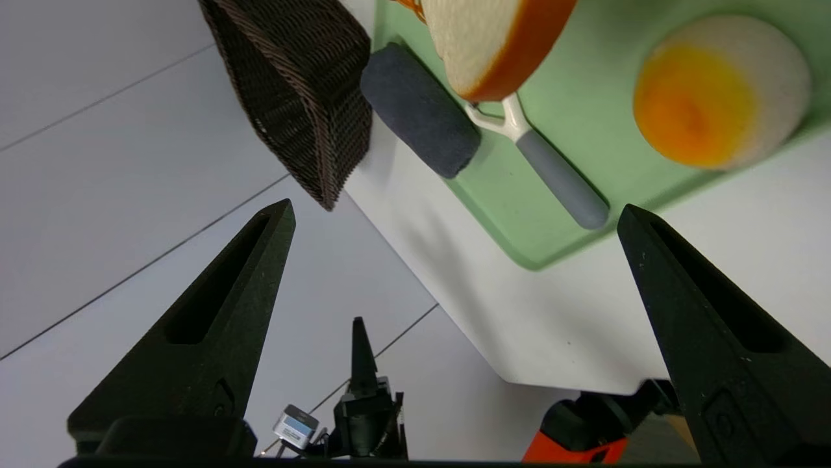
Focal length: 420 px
Q1. The grey cloth @ column 413, row 104 — real length (cm)? Tell me briefly.
A1. It's 13 cm long.

Q2. Given the dark brown wicker basket @ column 293, row 43 and the bread @ column 495, row 34, return the one farther from the camera. Tell me briefly.
A2. Looks like the dark brown wicker basket.

Q3. What's the grasp width for the grey cloth @ column 413, row 104 (cm)? Tell me briefly.
A3. Just about 6 cm.

Q4. What is the true 3D distance from the bread @ column 495, row 34 to the grey cloth @ column 413, row 104 (cm)? Tell me briefly.
A4. Roughly 21 cm in a straight line.

Q5. Guess how far the grey cloth @ column 413, row 104 is from the lens. In cm, please. Tell me briefly.
A5. Close to 36 cm.

